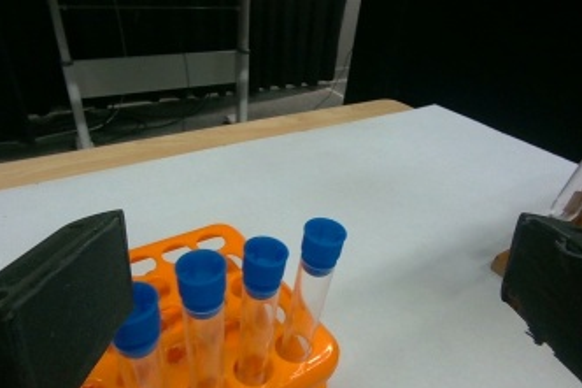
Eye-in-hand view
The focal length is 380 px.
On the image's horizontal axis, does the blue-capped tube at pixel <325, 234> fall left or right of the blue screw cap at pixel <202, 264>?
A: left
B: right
B
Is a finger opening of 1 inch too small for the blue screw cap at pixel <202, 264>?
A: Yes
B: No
B
